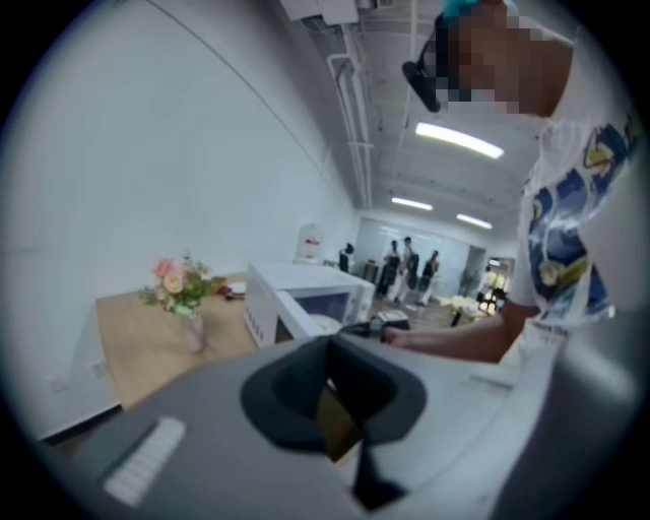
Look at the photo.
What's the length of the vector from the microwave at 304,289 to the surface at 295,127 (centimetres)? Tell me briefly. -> Roughly 175 cm in a straight line.
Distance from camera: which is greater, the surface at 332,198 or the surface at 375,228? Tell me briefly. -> The surface at 375,228.
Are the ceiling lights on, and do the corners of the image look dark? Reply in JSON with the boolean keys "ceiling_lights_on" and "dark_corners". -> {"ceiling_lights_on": true, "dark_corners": true}
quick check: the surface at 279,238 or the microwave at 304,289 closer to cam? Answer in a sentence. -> The microwave at 304,289 is nearer.
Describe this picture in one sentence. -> A fisheye view from a gripper shows a person in a patterned apron reaching out near a white microwave, with a vase of flowers on a wooden table and people standing in the background of a white room.
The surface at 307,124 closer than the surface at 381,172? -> Yes.
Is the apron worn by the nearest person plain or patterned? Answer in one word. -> Patterned
